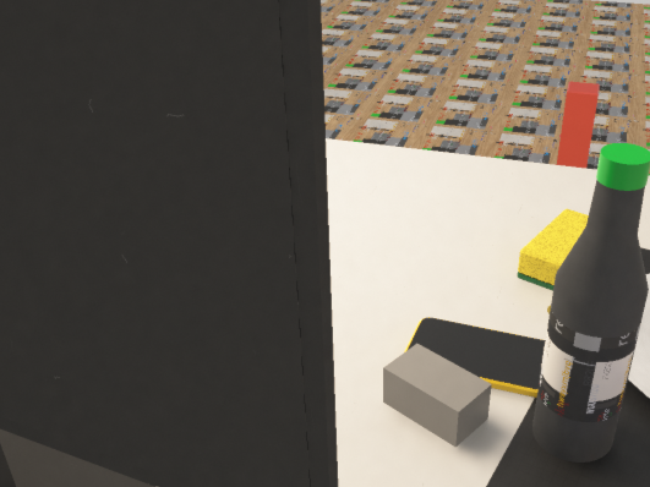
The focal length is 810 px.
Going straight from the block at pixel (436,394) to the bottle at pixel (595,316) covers five inches.
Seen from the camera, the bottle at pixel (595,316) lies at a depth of twenty inches.
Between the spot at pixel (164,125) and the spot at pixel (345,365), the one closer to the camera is the spot at pixel (164,125).
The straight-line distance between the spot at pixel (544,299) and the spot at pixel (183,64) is twenty-two inches.
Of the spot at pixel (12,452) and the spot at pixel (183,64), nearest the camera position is the spot at pixel (183,64).
